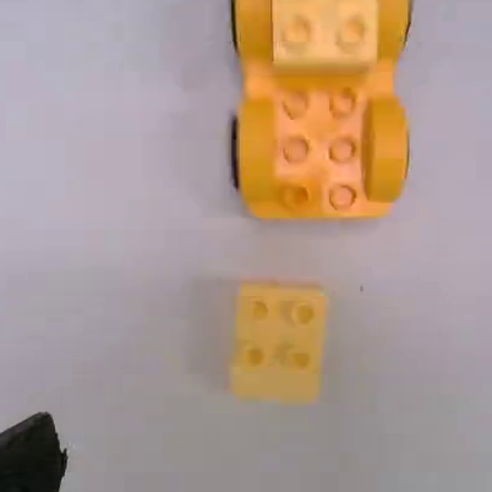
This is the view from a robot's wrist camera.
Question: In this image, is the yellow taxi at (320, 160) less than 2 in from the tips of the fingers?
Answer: No.

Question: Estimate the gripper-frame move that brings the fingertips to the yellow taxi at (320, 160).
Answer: 0.010 m right, 0.030 m up and 0.097 m forward.

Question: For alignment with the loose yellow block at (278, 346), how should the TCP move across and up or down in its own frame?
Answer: 0.005 m left and 0.035 m down.

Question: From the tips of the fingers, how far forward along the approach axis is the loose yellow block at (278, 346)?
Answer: About 0.077 m.

